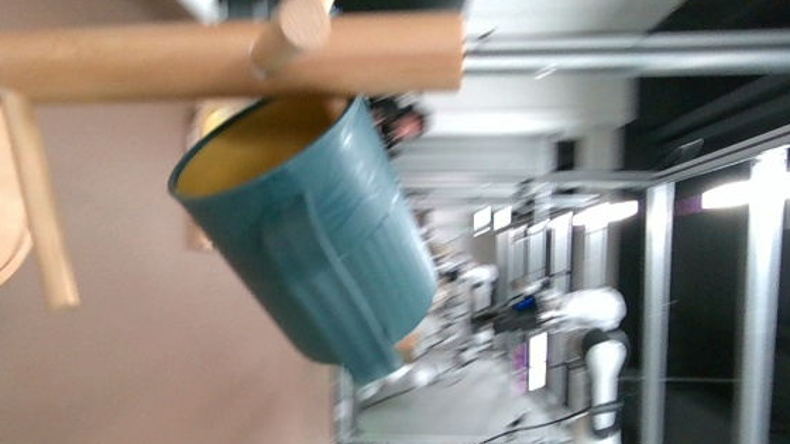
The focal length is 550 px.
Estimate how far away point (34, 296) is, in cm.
39.9
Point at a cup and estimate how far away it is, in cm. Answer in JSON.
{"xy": [292, 189], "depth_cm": 18.2}
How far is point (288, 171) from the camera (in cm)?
17.9
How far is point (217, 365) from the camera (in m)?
0.800
